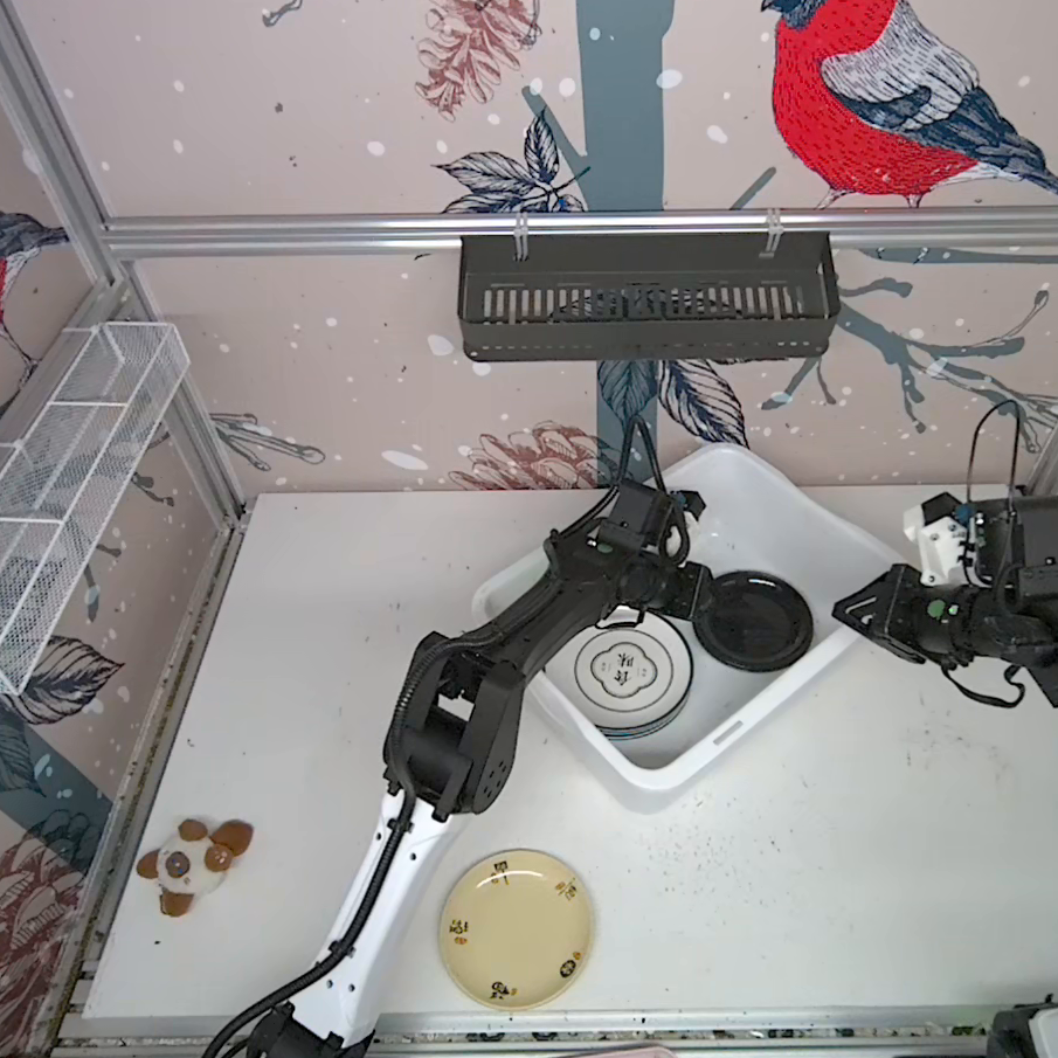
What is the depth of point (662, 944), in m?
0.85
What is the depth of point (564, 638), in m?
0.77
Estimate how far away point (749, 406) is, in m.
1.17
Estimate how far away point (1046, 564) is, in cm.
61.8
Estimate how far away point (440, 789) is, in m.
0.67
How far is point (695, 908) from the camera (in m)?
0.86
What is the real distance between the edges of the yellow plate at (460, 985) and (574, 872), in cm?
15.1
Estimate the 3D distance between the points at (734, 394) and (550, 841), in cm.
63.1
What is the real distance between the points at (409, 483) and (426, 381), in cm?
18.8
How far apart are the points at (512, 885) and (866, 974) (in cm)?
35.9
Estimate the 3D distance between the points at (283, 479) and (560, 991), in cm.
81.8
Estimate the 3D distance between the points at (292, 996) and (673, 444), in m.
0.82
